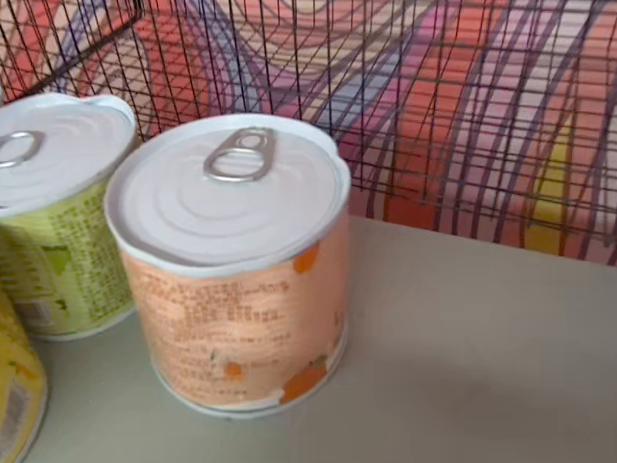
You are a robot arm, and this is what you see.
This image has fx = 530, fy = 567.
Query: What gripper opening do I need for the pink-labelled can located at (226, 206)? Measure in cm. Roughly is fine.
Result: 6 centimeters wide.
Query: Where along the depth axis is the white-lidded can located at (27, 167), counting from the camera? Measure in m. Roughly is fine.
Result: Its depth is about 0.19 meters.
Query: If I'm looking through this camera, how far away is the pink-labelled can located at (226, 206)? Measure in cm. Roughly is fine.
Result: 16 centimeters or so.
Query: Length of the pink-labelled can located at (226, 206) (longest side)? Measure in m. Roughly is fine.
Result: It's about 0.09 meters long.
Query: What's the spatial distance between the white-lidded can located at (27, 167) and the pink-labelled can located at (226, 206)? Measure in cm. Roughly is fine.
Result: I get 8 centimeters.
